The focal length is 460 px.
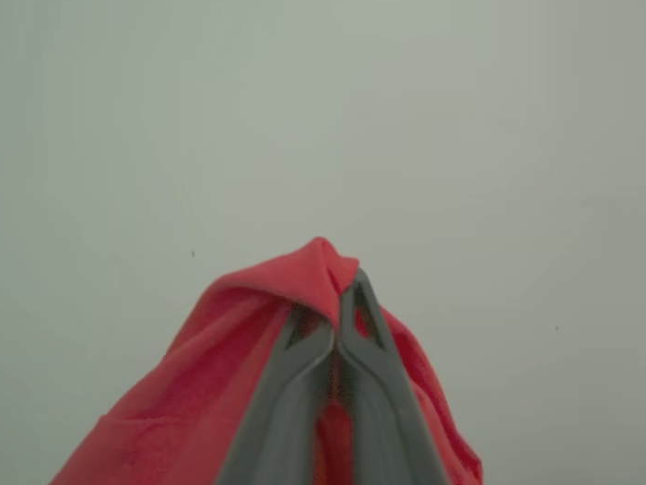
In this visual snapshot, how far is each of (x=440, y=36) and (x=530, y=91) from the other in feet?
0.483

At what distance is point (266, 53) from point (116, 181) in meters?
0.226

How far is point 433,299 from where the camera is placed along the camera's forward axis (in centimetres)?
61.1

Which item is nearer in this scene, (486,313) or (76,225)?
(76,225)

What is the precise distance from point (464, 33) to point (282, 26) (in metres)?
0.235

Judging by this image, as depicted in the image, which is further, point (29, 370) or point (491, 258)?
point (491, 258)

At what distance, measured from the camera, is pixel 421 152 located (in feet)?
1.919

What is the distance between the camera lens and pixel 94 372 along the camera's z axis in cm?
53.3

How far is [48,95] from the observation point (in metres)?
0.495

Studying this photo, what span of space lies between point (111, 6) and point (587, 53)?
2.006ft

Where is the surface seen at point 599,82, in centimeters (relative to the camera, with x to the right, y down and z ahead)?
(39.2, -22.8, 62.1)

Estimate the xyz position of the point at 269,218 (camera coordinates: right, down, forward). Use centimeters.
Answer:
(-6.6, -2.9, 55.7)

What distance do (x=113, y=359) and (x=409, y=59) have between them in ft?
1.681

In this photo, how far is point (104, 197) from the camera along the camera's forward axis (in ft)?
1.698

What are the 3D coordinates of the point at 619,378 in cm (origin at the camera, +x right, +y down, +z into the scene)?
(47.3, 21.7, 68.6)

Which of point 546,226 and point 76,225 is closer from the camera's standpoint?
point 76,225

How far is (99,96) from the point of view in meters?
0.505

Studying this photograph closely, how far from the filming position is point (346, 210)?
574 millimetres

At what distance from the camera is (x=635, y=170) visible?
648mm

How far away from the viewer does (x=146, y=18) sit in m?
0.504

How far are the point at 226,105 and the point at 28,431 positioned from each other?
1.456ft
